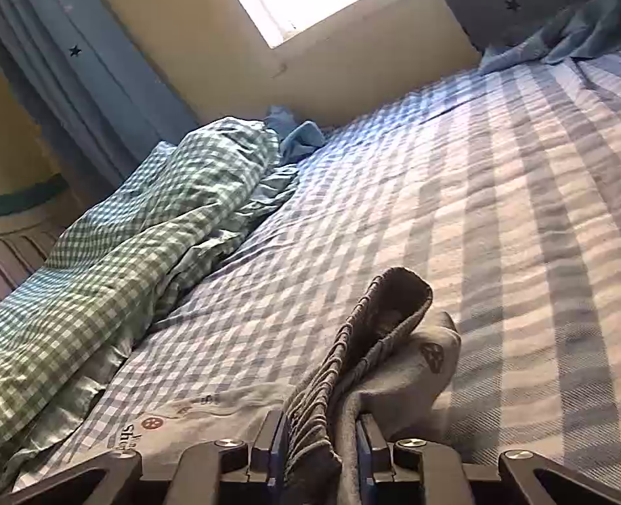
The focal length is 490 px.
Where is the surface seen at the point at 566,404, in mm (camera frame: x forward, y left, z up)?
(207, -125, -72)

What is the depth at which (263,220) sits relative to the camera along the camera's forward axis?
0.874 metres

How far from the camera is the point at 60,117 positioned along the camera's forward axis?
1348mm

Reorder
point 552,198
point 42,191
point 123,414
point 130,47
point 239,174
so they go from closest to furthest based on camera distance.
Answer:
point 552,198 < point 123,414 < point 239,174 < point 130,47 < point 42,191

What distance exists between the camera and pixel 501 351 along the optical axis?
0.879 feet

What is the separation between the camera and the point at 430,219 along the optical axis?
487 millimetres

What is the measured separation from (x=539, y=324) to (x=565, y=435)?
8.8cm

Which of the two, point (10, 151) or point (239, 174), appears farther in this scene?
point (10, 151)

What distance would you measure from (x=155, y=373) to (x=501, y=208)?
1.370ft

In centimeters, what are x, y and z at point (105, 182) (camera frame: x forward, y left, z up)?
(144.1, 64.2, 23.1)

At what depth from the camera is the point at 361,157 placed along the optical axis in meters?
0.888

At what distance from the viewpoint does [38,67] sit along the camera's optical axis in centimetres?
127.1

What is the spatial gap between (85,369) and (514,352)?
547 millimetres

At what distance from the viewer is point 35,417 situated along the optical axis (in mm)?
537

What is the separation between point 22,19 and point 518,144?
1442 mm

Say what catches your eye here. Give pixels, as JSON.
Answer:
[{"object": "ribbed waistband", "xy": [367, 337]}]

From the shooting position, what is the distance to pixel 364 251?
50.4 cm

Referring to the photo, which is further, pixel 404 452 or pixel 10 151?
pixel 10 151
